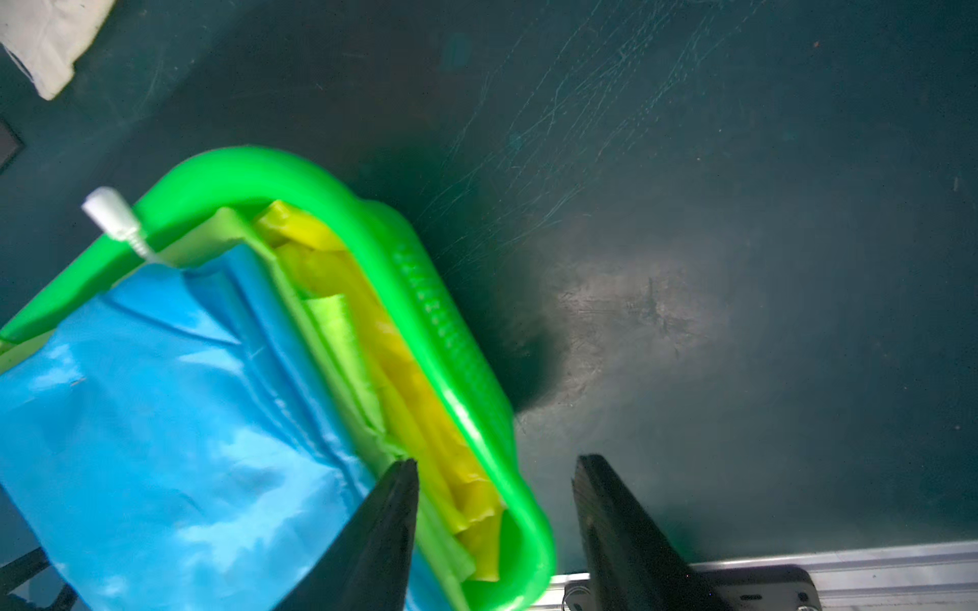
| end effector lateral offset to the blue fabric near (185, 478) | left by 130mm |
| end effector to the green basket near (246, 176) axial | 75mm |
| the green basket near (246, 176) side relative to gripper (left/right) | left |
